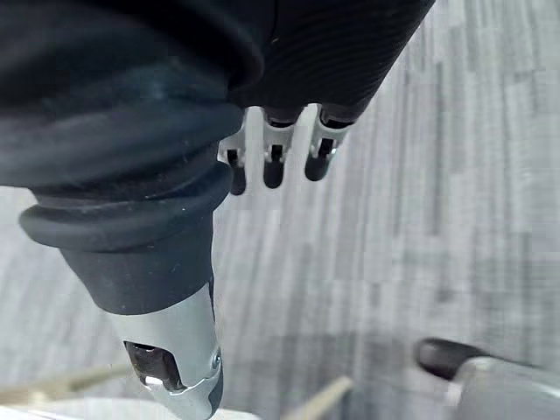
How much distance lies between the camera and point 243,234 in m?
0.826

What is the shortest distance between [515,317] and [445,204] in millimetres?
243

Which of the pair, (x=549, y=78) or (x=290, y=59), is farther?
(x=549, y=78)

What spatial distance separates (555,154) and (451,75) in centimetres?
29.8

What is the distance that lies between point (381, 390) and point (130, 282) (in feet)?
2.061

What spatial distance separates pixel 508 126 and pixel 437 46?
308 millimetres

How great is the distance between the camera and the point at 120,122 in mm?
40

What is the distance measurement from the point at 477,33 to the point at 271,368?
38.65 inches

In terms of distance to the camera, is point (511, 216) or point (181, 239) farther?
point (511, 216)

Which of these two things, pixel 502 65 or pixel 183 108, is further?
pixel 502 65

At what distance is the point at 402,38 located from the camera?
68 mm

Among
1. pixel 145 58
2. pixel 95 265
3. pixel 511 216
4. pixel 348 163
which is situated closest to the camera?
pixel 145 58

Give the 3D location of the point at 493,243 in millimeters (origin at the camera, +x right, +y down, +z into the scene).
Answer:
(436, 45, 514)

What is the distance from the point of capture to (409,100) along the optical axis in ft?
2.276

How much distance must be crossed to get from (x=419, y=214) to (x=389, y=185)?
10.2 cm

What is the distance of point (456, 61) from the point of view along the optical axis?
0.658 m

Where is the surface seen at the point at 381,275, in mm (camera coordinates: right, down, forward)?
(252, 125, 603)

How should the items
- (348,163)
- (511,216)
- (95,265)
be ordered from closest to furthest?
1. (95,265)
2. (511,216)
3. (348,163)

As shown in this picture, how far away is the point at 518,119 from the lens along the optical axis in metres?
0.548

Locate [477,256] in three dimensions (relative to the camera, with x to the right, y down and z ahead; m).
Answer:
(0.410, 0.072, 0.523)

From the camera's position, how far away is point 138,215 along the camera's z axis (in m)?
0.052

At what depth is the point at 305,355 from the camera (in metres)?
0.619

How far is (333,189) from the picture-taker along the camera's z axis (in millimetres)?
703
